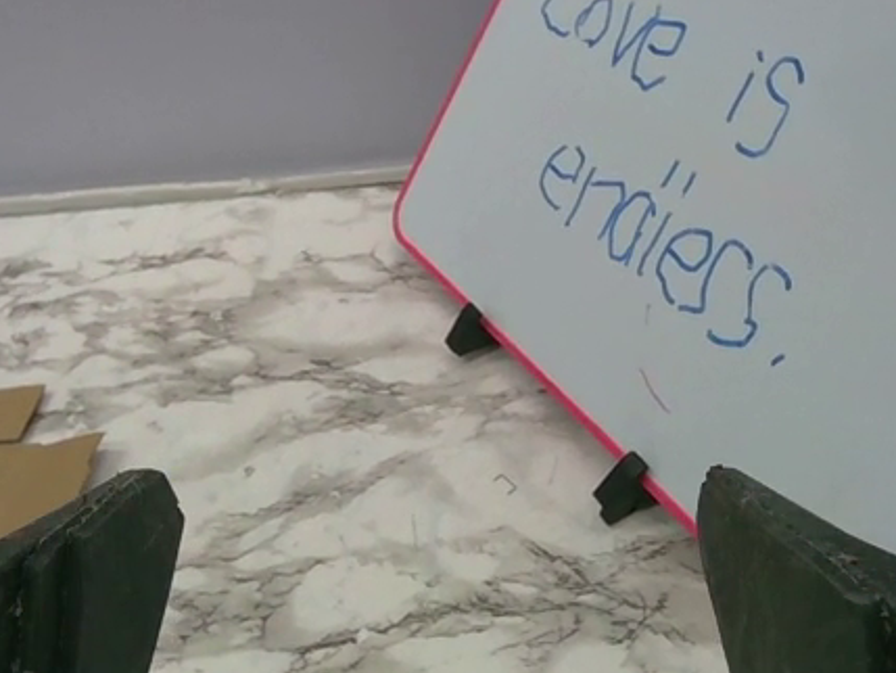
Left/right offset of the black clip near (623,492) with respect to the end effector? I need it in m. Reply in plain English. Centering the tool tip on the black clip near (623,492) calls for a sideways translation of 0.085 metres right.
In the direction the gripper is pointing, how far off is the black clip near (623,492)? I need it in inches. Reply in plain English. Ignoring sideways offset, the black clip near (623,492) is ahead of the fingertips along the gripper's axis by 6.5 inches.
